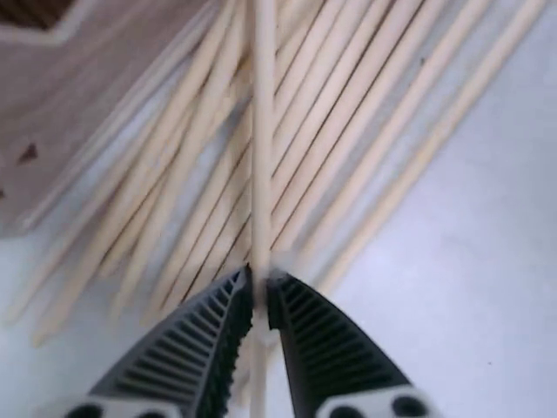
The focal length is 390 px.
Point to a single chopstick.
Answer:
(260,130)

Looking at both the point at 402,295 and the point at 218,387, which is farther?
the point at 402,295

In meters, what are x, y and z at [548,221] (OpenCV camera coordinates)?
(0.088, 0.006, 0.125)

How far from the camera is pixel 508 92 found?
109 millimetres

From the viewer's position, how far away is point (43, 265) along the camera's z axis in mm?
140

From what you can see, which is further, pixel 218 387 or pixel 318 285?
pixel 318 285

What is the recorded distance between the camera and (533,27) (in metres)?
0.103

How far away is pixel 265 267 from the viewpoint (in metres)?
0.133

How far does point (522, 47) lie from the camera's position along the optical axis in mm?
104

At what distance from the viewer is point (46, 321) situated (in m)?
0.149

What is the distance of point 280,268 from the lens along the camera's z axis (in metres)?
0.136

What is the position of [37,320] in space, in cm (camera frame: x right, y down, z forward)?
(-8.7, 4.3, 14.9)

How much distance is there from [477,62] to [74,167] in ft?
0.413

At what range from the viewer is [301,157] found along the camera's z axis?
0.125 m

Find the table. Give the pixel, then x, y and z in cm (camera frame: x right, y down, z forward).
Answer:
(488,286), at (7.5, 2.8, 13.5)

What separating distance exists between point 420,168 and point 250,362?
0.088m

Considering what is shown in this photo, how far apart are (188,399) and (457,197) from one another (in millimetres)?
94

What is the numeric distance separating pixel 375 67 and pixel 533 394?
0.142m
